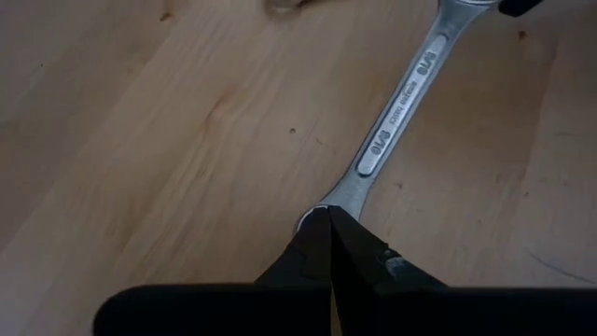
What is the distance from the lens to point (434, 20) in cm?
14.2

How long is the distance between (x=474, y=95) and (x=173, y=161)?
0.131 metres

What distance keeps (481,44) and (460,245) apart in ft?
0.309

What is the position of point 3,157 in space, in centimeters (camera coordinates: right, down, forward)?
(-12.5, -0.6, 12.6)

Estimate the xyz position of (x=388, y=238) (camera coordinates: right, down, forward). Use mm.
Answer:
(32, 25, 111)

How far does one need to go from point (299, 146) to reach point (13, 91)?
13.4 cm

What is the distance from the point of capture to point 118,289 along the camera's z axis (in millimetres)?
108

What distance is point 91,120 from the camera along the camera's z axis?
13.1 centimetres

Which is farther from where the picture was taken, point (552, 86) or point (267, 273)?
point (552, 86)

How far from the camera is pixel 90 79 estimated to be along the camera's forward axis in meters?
0.138

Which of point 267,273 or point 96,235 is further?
point 96,235

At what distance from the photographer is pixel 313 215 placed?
0.098 meters

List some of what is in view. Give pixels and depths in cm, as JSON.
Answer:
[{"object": "wrench", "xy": [396, 103], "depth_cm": 12.9}]

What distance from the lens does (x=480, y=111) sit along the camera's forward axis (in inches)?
5.02

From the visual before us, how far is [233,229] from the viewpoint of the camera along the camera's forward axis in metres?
0.114

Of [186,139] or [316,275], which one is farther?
[186,139]

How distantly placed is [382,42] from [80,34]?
14.7 cm

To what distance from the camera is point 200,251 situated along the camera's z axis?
0.366 feet
